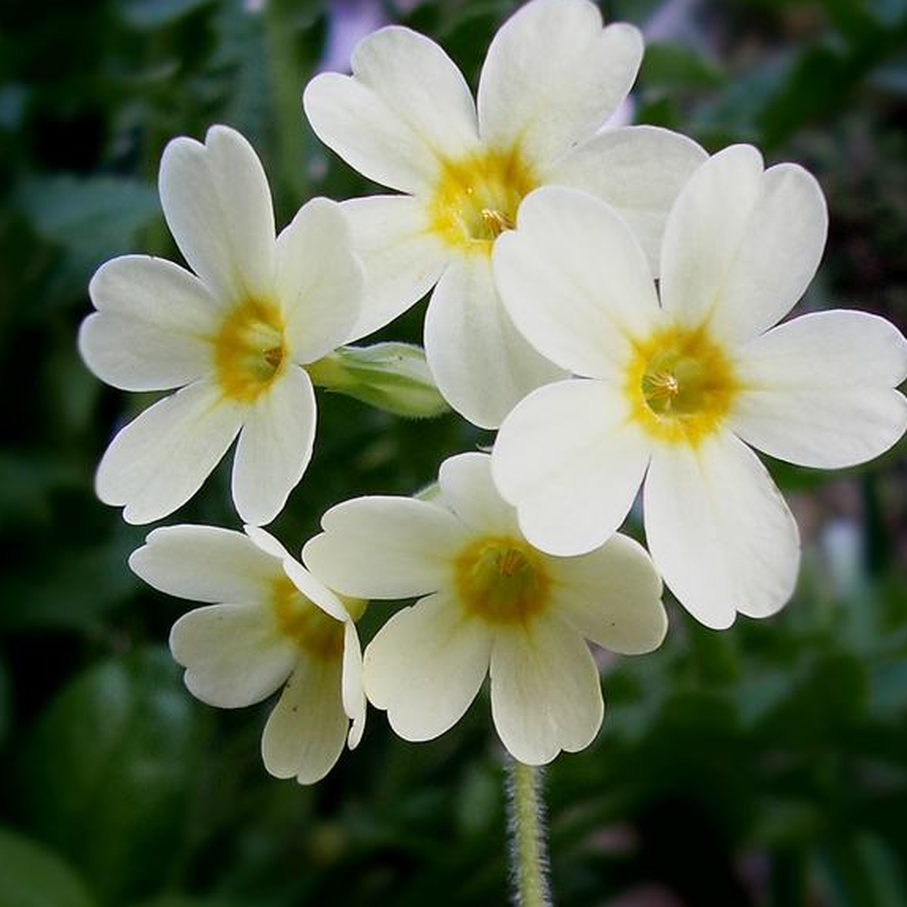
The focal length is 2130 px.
So is the flower cluster at 517,348 further from the camera than 7 centimeters, would you say?
(A) No
(B) Yes
B
Could you estimate how far the spot at 729,293 is from the camera?
(A) 19.6 centimeters
(B) 11.5 centimeters
(C) 33.5 centimeters
B
Tell me which of the spot at 244,94 and the spot at 282,443 is more distant from the lens.
(A) the spot at 282,443
(B) the spot at 244,94
B
